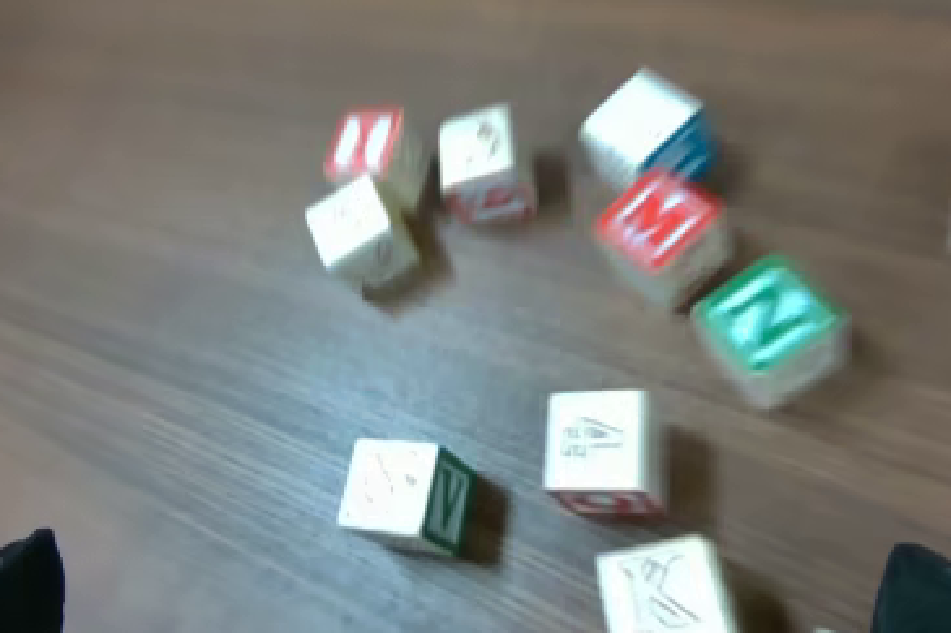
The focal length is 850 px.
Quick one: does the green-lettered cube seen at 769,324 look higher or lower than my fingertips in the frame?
higher
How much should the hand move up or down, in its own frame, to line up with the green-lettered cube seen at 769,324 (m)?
down by 0.043 m
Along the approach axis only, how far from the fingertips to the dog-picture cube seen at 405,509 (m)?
about 0.134 m
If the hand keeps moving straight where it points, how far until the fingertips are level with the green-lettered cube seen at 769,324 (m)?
about 0.144 m
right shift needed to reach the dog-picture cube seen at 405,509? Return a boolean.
false
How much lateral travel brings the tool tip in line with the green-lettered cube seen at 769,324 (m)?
right by 0.086 m
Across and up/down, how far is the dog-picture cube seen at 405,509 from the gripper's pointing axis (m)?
left by 0.020 m, then down by 0.102 m
